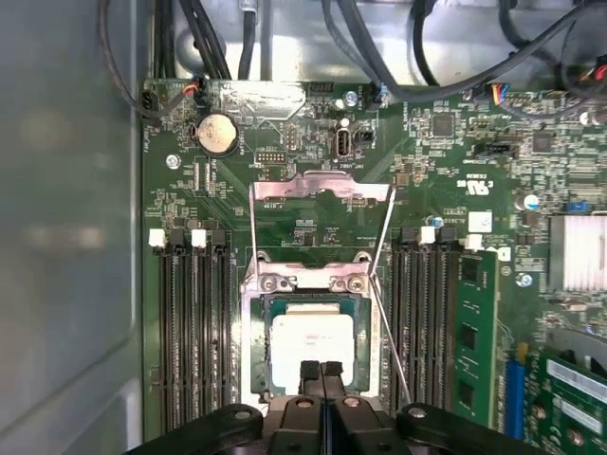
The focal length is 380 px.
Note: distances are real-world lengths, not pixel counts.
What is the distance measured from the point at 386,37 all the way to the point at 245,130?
10.0 centimetres

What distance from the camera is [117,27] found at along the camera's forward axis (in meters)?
0.171

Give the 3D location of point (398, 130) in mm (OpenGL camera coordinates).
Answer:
(53, 56, -206)

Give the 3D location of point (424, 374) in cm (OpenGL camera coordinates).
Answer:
(6.8, -8.0, -20.8)

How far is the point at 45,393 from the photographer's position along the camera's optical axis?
0.399ft

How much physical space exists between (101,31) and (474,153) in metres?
0.191

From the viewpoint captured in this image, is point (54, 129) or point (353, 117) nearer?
point (54, 129)

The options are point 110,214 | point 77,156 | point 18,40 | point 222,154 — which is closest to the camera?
point 18,40

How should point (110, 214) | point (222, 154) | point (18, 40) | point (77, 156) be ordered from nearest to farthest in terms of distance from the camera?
point (18, 40) → point (77, 156) → point (110, 214) → point (222, 154)

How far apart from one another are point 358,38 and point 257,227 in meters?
0.102

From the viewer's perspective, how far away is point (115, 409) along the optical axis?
0.176 m

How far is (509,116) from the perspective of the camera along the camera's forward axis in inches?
8.24

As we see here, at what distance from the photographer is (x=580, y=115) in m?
0.211

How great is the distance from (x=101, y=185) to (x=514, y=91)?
219mm

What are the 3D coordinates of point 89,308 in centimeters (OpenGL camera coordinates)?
(-8.5, -3.1, -15.0)

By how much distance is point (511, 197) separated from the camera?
0.210 meters

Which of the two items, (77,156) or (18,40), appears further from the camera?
(77,156)

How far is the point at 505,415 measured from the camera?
21.2 centimetres

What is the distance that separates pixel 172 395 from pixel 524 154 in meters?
0.235

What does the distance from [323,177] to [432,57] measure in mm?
99

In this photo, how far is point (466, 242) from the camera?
19.1 cm

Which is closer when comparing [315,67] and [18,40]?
[18,40]

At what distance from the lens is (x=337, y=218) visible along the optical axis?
20.5cm
